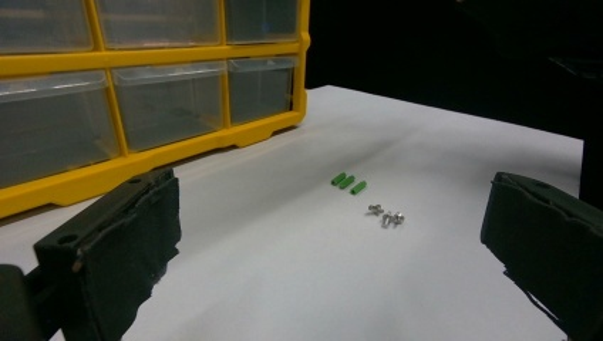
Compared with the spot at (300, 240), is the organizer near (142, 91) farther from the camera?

yes

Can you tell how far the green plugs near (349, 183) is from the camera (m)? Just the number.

0.321

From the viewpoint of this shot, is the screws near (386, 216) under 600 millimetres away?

yes

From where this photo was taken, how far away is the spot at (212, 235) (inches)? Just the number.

9.3

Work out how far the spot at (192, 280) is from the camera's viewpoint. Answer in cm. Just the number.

19.5

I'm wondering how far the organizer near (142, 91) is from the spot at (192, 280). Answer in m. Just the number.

0.188

